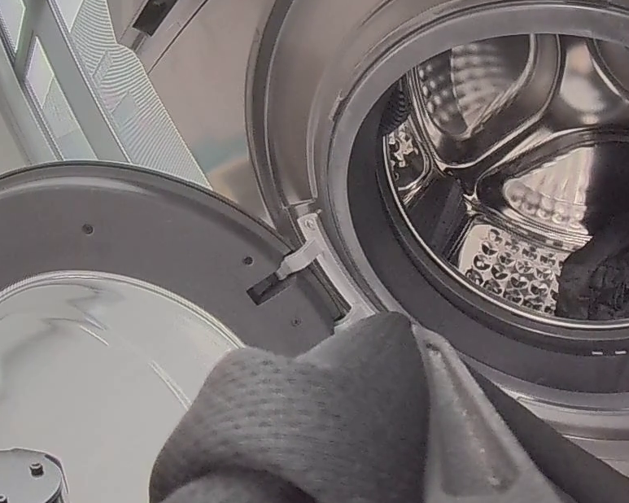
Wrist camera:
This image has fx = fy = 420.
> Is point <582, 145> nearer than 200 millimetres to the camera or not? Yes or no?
no
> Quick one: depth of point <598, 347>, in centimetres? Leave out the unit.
32.9
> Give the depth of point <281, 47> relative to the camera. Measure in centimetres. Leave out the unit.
26.2
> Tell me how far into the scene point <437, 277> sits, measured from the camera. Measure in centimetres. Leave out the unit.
39.6
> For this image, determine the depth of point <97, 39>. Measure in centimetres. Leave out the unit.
201.2
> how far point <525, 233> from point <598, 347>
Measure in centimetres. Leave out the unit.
27.5
